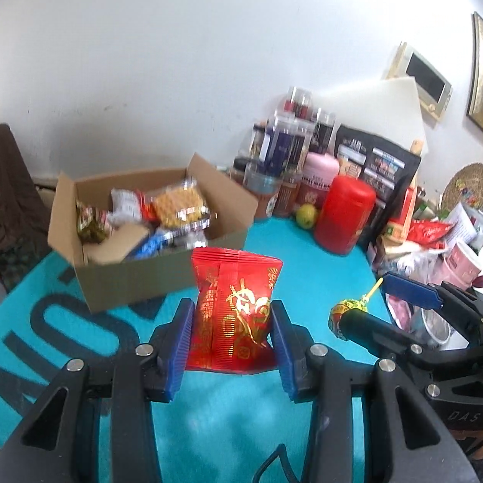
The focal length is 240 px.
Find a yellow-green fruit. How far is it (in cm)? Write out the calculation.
Position in the image: (307, 215)
Edges: (301, 228), (310, 202)
Apparent size = √((310 − 301)² + (228 − 202)²) = 28 px
Real size ≈ 6.3 cm
Distance = focal length × real size ÷ apparent size = 240 × 6.3 ÷ 28 = 54.0 cm
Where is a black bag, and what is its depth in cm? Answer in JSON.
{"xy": [383, 165], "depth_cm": 40.9}
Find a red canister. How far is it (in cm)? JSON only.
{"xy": [345, 215], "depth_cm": 41.3}
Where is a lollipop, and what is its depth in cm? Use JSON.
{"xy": [342, 307], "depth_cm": 12.7}
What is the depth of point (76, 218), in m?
0.324
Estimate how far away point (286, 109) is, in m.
0.501
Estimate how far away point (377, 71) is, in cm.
41.1
